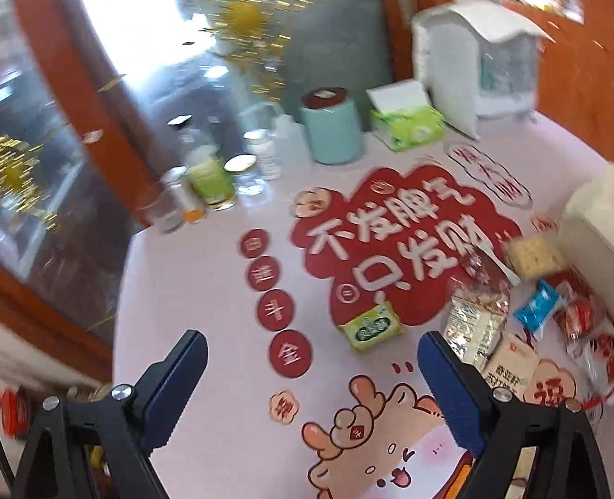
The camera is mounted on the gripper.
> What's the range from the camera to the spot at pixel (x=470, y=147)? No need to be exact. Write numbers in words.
forty-nine centimetres
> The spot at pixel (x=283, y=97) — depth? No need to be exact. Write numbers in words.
fifty-two centimetres
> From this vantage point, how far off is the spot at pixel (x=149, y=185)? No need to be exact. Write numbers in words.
fifty-two centimetres
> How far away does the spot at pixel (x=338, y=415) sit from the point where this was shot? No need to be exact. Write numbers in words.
twenty-seven centimetres
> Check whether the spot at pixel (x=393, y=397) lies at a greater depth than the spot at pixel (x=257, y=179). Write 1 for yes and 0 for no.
0
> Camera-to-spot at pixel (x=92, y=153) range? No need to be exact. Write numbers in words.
forty-two centimetres
